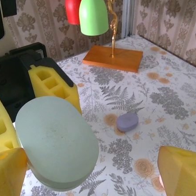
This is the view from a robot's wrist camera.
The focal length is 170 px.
What's the lateral misalignment of the pale green case at (55, 138) relative to the jaws (metres)? Roughly is fine. -> About 0.02 m left, I think.
Give me the depth of the pale green case at (55, 138). I need it in metres. Roughly is fine. -> Somewhere near 0.10 m.
